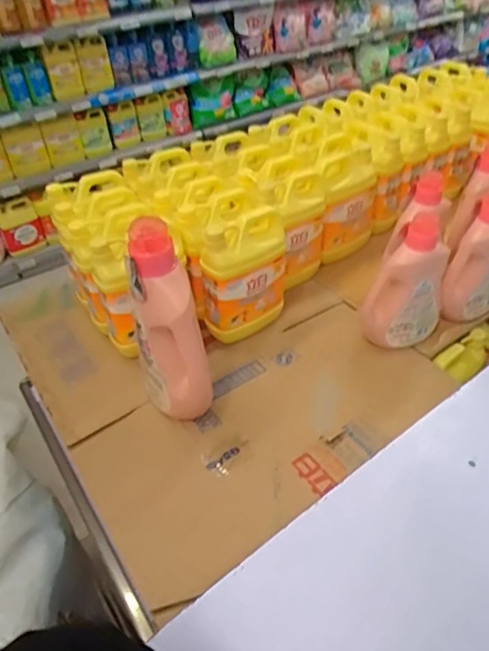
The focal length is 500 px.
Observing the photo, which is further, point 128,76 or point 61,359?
point 128,76

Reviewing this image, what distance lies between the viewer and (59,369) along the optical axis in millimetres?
898

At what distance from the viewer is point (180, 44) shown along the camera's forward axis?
8.254 feet

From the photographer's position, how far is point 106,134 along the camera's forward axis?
262.3cm

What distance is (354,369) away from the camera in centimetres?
83.7

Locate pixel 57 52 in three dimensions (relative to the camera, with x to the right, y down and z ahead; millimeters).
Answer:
(-849, -1240, 2250)

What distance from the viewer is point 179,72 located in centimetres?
259.6

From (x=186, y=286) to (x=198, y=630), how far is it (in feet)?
1.328

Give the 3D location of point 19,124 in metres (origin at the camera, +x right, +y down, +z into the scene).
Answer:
(-1.048, -0.936, 2.306)

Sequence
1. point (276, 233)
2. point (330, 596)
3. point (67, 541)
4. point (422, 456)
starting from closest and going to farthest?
point (330, 596)
point (422, 456)
point (276, 233)
point (67, 541)

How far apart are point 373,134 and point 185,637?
37.54 inches

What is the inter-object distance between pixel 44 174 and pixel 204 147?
1.818 m

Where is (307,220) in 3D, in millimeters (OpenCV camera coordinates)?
(118, -196, 926)

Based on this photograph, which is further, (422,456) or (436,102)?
(436,102)

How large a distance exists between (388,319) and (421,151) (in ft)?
1.519

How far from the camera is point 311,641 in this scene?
0.569 m

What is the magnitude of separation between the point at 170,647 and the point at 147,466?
0.257 m

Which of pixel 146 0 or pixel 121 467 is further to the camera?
pixel 146 0

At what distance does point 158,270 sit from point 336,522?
1.308ft

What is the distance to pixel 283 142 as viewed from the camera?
1.038m

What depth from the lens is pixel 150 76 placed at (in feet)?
8.205

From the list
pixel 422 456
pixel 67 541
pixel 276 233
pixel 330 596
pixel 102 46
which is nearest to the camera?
pixel 330 596

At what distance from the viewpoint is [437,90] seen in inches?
49.33
